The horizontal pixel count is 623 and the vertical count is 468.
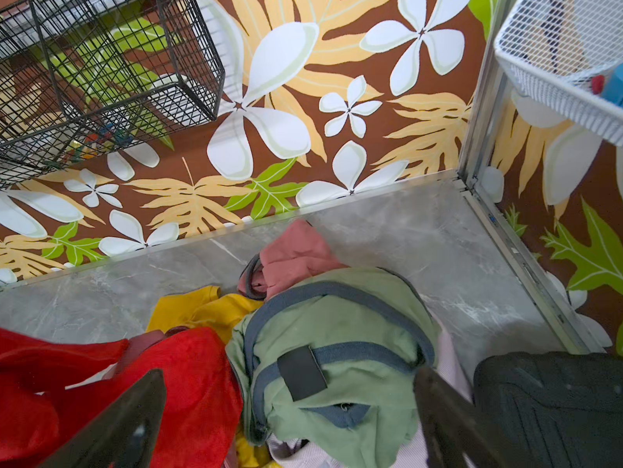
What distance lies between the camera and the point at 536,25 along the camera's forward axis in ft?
0.607

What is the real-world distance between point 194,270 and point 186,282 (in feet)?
0.086

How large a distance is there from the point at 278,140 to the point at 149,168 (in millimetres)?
247

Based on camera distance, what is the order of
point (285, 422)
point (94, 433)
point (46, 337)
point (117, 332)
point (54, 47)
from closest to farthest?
point (94, 433) < point (285, 422) < point (54, 47) < point (117, 332) < point (46, 337)

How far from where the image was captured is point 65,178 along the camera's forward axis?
17.94 inches

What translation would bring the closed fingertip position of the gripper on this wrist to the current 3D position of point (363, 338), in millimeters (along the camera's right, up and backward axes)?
(59, -44, -167)

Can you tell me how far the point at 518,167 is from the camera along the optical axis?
43.8cm

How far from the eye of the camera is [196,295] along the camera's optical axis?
0.460 m

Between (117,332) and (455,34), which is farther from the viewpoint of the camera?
(117,332)

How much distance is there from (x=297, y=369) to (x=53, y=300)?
2.157 ft

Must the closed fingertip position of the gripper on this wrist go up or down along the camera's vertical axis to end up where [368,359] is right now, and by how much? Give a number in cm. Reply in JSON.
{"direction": "down", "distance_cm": 5.9}

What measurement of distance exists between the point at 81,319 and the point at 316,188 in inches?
21.72

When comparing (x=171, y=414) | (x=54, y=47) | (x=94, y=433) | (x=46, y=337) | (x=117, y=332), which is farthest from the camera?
(x=46, y=337)

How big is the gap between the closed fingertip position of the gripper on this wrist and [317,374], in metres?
0.173

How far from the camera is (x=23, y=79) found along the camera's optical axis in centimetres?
32.9

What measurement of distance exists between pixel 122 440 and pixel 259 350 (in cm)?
23.9

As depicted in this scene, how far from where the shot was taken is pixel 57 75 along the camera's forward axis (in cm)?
33.2

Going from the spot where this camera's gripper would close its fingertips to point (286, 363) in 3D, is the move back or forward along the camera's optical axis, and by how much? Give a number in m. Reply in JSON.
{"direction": "forward", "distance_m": 0.164}

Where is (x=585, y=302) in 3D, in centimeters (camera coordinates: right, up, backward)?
(34.9, -8.2, -37.3)

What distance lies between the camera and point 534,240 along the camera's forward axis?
440mm

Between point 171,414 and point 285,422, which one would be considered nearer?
point 171,414

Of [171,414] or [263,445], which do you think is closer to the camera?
[171,414]

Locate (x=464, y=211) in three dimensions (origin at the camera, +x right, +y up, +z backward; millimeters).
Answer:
(252, 36, -464)

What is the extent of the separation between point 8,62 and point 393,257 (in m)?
0.591

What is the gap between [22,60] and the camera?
0.305m

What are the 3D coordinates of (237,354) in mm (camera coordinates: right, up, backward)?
(-89, -134, -304)

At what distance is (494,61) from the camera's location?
397mm
